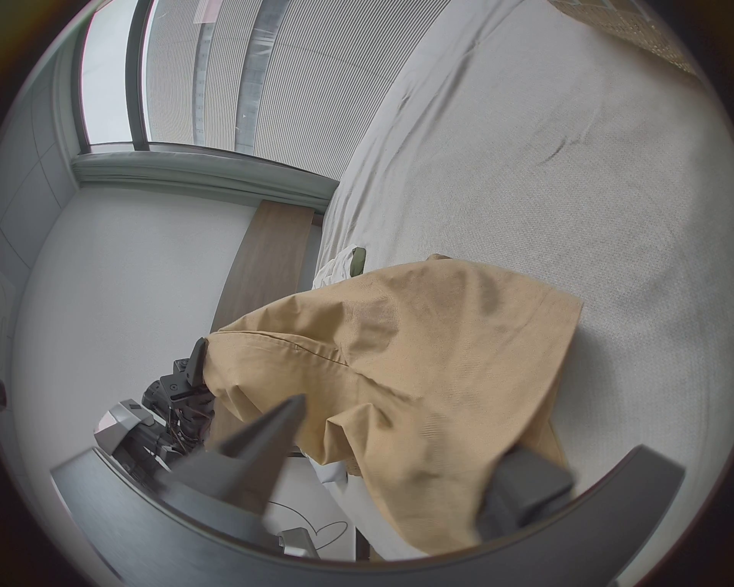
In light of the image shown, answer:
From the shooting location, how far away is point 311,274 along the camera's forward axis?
120.3cm

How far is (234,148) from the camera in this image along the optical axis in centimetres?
98.4

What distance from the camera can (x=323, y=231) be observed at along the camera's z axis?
118.2 cm

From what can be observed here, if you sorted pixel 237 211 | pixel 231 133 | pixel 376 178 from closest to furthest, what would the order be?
pixel 376 178, pixel 231 133, pixel 237 211

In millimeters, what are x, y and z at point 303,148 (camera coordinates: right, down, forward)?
(-396, -920, 1049)

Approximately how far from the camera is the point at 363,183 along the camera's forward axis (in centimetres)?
58.7

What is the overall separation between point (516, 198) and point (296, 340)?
248mm

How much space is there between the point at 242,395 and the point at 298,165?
1.419m

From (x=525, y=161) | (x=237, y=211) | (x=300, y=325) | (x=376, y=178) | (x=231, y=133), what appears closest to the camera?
(x=525, y=161)

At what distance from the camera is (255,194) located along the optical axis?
1.158 meters

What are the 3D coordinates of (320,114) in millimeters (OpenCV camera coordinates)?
(-256, -1006, 865)

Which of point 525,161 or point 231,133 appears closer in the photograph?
point 525,161

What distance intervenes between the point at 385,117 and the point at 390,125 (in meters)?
0.147

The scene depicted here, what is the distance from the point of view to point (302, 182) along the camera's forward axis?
3.725ft

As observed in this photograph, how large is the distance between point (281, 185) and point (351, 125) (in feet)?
1.849

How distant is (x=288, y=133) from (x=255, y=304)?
103.2 centimetres

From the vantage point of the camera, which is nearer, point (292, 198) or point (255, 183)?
point (255, 183)

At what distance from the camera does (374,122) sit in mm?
701

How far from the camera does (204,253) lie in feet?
3.200

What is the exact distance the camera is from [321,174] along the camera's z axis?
1195 mm

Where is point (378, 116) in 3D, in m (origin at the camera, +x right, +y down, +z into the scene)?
(0.050, -0.747, 0.665)

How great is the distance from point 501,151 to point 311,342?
0.911ft

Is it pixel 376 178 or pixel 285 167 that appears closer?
pixel 376 178
